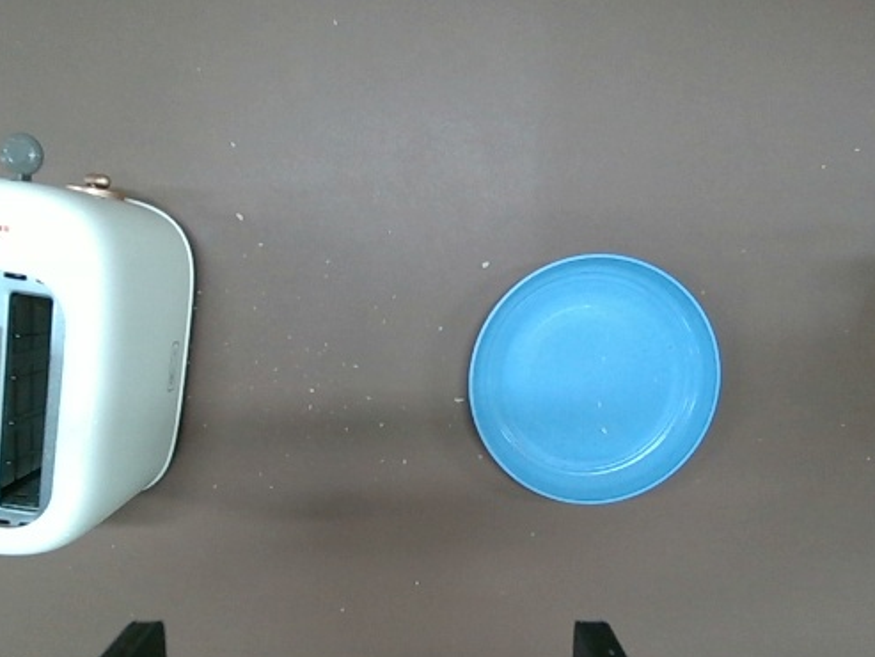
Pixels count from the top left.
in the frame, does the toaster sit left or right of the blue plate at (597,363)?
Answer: Left
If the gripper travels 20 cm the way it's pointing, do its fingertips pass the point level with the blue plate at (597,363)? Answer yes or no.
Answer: No
